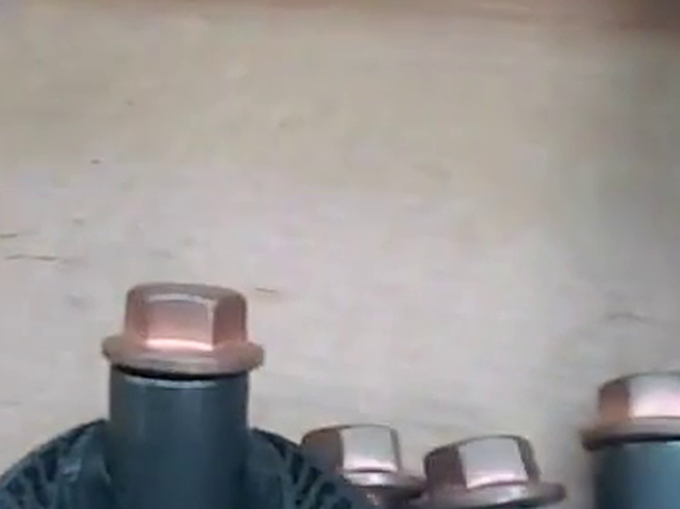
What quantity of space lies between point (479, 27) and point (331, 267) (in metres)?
0.061

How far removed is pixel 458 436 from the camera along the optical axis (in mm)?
157

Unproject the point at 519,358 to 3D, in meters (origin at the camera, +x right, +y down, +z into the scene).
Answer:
(0.032, 0.019, 0.161)

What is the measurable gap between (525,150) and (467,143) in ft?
0.037

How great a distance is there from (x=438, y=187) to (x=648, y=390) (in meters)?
0.058

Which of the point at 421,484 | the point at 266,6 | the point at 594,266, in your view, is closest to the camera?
the point at 421,484

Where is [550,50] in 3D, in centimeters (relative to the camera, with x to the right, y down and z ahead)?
(4.2, -4.1, 18.5)

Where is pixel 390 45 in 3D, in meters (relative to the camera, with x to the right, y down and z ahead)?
(0.011, -0.045, 0.190)

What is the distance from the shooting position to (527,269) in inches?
6.58

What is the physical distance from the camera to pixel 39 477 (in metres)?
0.105

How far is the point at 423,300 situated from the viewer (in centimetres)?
16.7

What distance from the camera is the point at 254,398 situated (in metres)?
0.163

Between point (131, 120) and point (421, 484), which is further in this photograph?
point (131, 120)

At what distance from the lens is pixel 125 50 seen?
19.8 centimetres

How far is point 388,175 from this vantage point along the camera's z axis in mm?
178

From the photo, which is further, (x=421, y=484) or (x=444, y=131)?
(x=444, y=131)

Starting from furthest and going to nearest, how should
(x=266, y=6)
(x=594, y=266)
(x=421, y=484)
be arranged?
(x=266, y=6)
(x=594, y=266)
(x=421, y=484)

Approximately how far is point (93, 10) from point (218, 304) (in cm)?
12.3

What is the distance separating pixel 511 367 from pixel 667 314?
28 millimetres

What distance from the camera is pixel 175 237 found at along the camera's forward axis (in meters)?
0.179

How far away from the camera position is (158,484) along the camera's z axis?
10.8 centimetres

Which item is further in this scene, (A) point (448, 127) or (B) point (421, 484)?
(A) point (448, 127)

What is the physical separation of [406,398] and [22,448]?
0.074 metres
